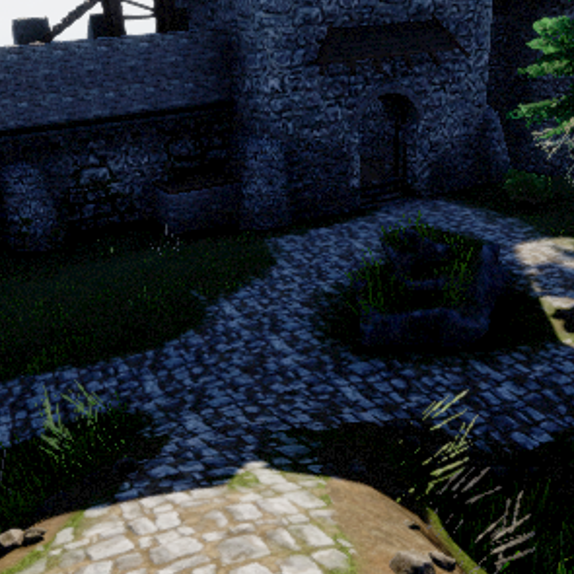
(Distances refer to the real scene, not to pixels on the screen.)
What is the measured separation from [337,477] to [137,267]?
1391 centimetres

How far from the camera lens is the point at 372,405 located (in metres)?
10.0

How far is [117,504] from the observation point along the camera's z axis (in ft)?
18.9

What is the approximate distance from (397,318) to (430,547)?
7.11 m

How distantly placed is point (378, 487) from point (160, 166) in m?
20.1

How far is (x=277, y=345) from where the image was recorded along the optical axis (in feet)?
42.1

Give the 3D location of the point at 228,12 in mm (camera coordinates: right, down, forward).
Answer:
(-2215, -9904, 23402)

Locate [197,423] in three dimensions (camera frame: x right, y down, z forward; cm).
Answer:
(-137, 207, 917)

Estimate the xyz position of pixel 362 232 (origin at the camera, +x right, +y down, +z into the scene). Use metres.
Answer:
(2.46, -1.74, 21.15)

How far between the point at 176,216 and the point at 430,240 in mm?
11688

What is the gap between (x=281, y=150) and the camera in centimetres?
2256

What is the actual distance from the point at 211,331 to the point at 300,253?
5.97 m

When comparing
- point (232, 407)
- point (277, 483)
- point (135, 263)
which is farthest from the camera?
point (135, 263)

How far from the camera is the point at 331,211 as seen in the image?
2402 centimetres

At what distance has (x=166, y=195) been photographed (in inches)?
901

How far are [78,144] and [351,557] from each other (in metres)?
21.3

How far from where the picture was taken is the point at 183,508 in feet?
18.1

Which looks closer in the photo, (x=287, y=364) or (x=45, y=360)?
(x=287, y=364)

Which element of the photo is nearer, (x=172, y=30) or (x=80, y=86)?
(x=80, y=86)

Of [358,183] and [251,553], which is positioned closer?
[251,553]

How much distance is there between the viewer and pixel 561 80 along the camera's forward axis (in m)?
28.4

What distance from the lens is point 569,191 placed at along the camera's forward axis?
23528 mm

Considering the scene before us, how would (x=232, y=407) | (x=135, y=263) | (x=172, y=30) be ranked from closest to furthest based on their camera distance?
(x=232, y=407) → (x=135, y=263) → (x=172, y=30)
